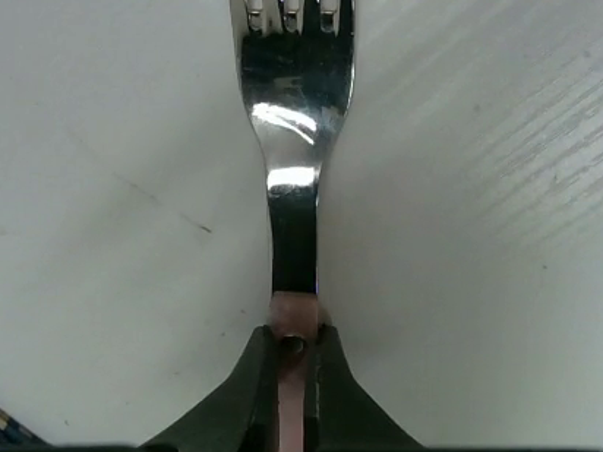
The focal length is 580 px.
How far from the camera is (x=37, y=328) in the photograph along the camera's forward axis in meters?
0.163

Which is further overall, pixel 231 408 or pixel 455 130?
pixel 455 130

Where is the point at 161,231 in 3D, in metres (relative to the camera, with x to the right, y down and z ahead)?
(-0.034, 0.002, 0.143)

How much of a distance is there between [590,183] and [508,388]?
0.059 metres

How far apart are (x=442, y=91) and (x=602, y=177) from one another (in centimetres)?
3.9

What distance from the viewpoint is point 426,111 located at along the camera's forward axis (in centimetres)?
12.1

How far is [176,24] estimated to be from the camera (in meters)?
0.121

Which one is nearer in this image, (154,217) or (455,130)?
(455,130)

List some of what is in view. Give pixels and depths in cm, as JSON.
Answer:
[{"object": "fork", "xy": [290, 100], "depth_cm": 11.9}]

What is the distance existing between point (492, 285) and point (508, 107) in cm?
4.2

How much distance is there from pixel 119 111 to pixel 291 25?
4.4 centimetres

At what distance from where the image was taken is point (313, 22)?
114 mm

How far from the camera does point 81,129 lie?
13.5cm

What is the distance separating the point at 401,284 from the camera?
13.9 cm

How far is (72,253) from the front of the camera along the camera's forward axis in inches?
5.92

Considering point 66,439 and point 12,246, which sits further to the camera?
point 66,439

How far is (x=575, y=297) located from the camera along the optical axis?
13.4 cm

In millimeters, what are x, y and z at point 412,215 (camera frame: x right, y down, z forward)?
(25, -2, 131)
